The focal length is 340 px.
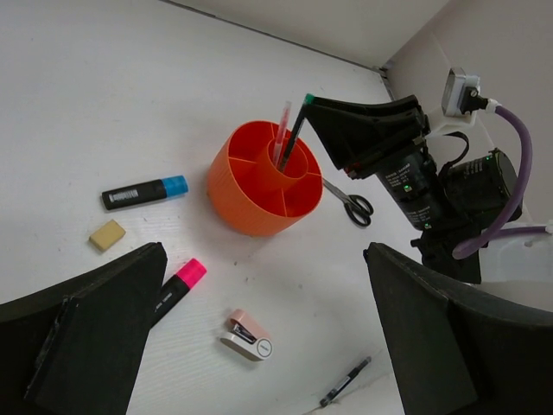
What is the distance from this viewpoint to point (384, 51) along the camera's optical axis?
0.907 m

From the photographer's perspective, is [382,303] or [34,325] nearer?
[34,325]

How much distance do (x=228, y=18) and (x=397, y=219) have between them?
0.544 meters

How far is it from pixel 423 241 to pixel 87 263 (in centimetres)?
38.3

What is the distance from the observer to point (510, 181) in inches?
13.41

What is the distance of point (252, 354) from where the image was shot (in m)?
0.401

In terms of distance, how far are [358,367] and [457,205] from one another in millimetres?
282

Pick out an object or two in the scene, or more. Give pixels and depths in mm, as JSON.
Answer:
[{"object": "pink pen", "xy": [282, 130], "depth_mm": 423}, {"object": "thin black pen", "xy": [346, 382], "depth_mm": 472}, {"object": "blue-capped marker", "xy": [143, 192], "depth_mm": 420}, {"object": "round orange organiser", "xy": [251, 187], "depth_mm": 446}, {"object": "tan eraser", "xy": [107, 234], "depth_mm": 381}, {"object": "pink-capped marker", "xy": [178, 286], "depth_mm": 394}]

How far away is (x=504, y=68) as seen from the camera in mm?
753

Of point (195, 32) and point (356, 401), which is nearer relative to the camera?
point (356, 401)

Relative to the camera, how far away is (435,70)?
2.909 ft

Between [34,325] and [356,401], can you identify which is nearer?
[34,325]

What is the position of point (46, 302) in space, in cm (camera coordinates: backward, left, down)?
(-8.1, 5.7, 2.2)

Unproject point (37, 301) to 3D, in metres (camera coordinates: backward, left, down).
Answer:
(-0.082, 0.059, 0.022)

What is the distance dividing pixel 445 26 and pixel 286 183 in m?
0.746

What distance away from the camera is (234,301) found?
0.441m

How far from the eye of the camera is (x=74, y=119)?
0.426m

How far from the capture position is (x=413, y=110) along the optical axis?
13.48 inches
